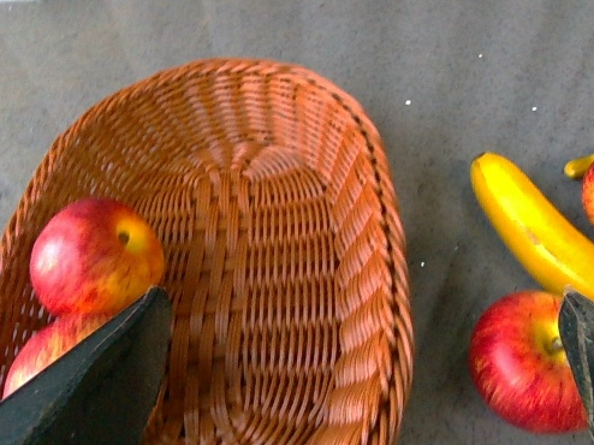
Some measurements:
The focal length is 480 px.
Sideways move to line up with the wicker basket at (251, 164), please. Answer in a sentence.
Answer: Measured left/right from the fingertips, the wicker basket sits 60 mm to the left.
Give the along-axis distance from the fingertip plane to the wicker basket. Answer in a sentence.
Answer: The fingertips would draw level with the wicker basket after a forward move of 269 mm.
Tell me whether the jaws would still fall short of the apple at (522, 377) once pushed 100 mm along their axis. Return a boolean.
Answer: False
How far is the apple at (522, 377) laterally from where the fingertips are? Answer in a sentence.
Answer: The left-right offset of the apple at (522, 377) with respect to the end effector is 89 mm to the right.
